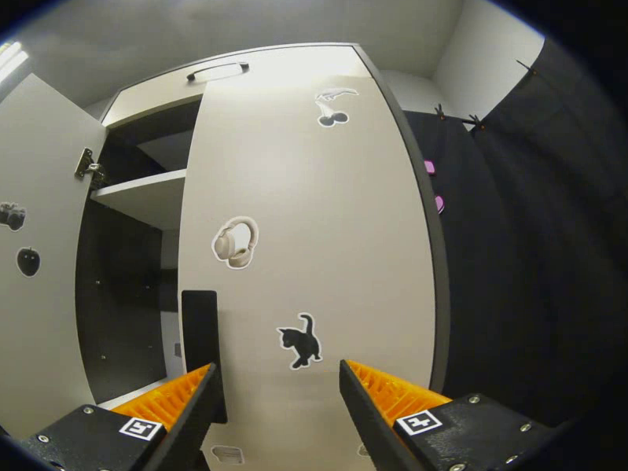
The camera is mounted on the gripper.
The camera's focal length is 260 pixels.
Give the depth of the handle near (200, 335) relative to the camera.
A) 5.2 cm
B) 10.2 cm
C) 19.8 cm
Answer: C)
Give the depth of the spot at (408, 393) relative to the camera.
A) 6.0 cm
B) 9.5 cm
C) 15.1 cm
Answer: B)
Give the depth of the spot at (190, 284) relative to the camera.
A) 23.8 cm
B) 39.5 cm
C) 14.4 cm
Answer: A)
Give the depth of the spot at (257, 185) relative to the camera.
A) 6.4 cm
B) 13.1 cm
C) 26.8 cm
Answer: C)
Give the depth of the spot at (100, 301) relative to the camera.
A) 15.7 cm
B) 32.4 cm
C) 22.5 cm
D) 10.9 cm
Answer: B)
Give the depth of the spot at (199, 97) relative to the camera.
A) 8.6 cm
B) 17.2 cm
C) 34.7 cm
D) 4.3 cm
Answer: C)
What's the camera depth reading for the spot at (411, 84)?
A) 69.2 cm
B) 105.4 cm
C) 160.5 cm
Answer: C)
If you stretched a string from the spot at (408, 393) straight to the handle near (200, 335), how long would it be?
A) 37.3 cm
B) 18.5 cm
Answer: B)
